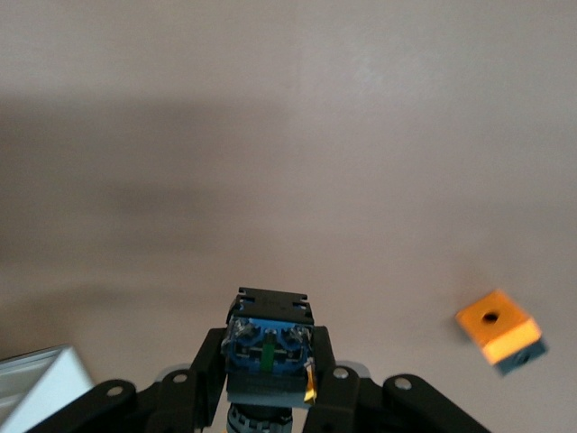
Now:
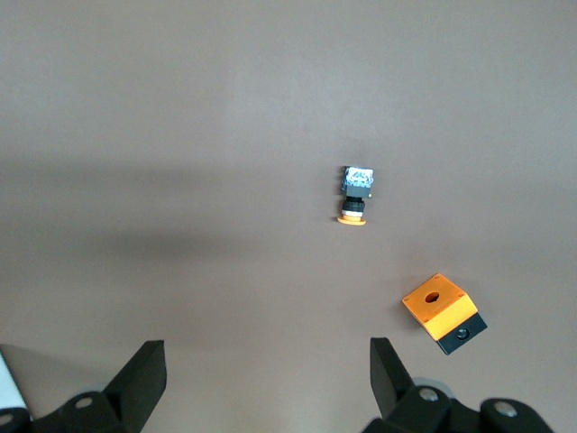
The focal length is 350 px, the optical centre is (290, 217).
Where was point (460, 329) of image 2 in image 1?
[519, 354]
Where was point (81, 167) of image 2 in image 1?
[138, 184]
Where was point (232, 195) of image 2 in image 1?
[289, 212]
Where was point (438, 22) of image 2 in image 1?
[528, 24]
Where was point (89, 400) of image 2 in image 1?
on the gripper
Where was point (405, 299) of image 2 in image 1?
[459, 314]
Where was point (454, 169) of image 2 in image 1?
[526, 186]
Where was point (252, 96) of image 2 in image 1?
[314, 111]
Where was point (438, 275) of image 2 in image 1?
[496, 293]
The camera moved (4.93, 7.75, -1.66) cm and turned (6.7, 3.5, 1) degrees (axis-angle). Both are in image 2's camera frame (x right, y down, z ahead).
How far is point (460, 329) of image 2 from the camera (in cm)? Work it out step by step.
In image 1: (519, 354)
Lens distortion: small
With the camera's turn undone = (519, 354) rotated by (-6.7, -3.5, -1) degrees = (503, 393)
Parallax in y = 393 - 329 = 64 px
Pixels from centre = 393 - 217 = 176 px
Depth = (focal length * move down - pixels from centre * move ahead) / parallax = (350 * 7.75 - 176 * (-1.66)) / 64 = (2712.5 - (-292.16)) / 64 = 3004.66 / 64 = 46.9 cm
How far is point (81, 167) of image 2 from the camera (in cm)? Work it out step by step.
In image 1: (138, 184)
Lens distortion: small
With the camera's turn undone = (138, 184) rotated by (-6.7, -3.5, -1) degrees = (112, 228)
Parallax in y = 228 - 167 = 61 px
Pixels from centre = 228 - 217 = 11 px
Depth = (focal length * move down - pixels from centre * move ahead) / parallax = (350 * 7.75 - 11 * (-1.66)) / 61 = (2712.5 - (-18.26)) / 61 = 2730.76 / 61 = 44.8 cm
